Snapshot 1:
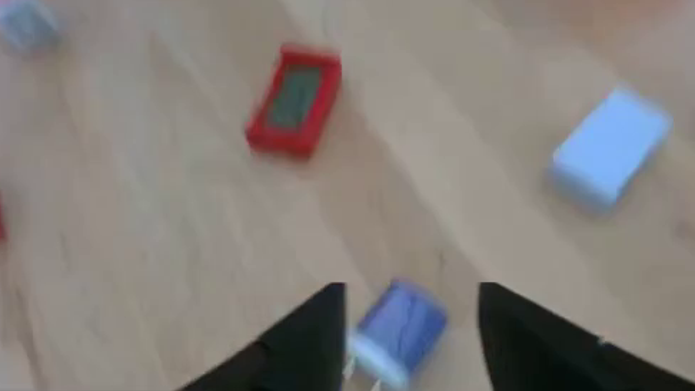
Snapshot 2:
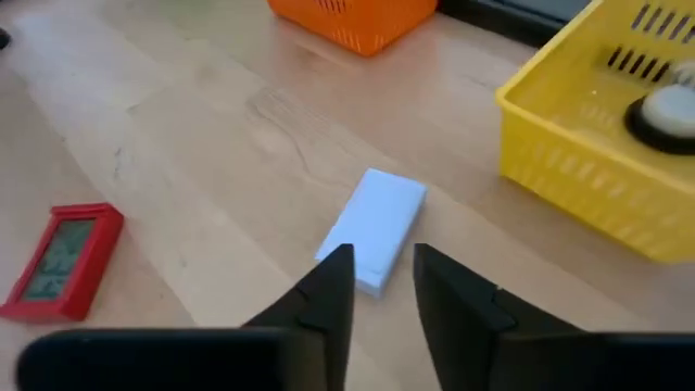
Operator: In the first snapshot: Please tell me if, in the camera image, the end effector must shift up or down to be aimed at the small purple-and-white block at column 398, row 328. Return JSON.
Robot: {"answer": "down"}
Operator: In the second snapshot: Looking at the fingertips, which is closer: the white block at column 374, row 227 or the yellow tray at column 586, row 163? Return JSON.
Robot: {"answer": "white block"}
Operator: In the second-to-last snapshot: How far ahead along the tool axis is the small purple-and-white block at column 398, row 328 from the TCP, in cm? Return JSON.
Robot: {"answer_cm": 5.7}
